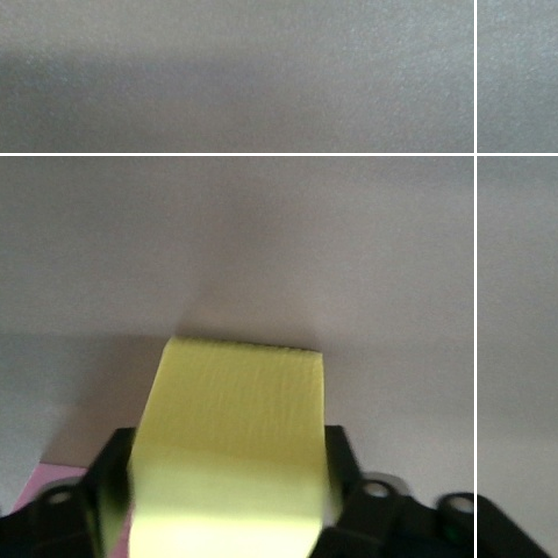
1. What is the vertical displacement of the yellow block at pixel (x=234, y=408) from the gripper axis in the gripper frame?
up 0.7 in
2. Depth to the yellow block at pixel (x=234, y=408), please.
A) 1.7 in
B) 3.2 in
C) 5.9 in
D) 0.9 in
C
